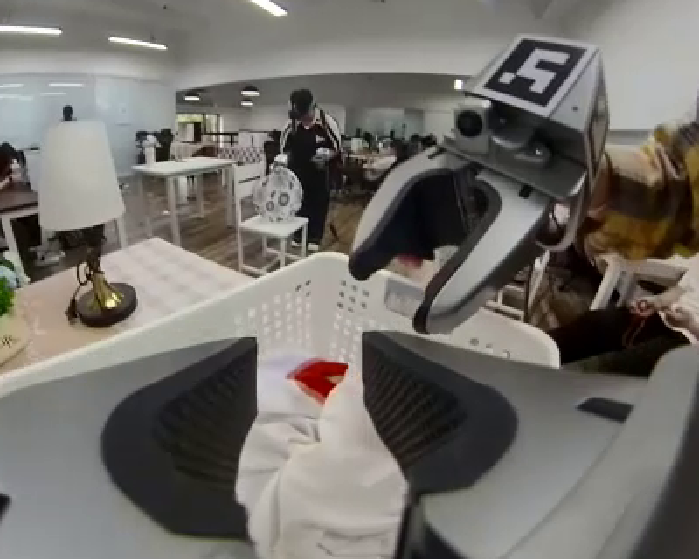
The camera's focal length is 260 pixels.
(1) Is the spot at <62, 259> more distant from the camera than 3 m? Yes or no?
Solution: no
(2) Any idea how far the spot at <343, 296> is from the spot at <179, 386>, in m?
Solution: 0.26 m
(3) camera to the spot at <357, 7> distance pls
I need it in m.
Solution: 2.76 m
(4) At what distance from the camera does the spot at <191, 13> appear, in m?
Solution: 2.71 m
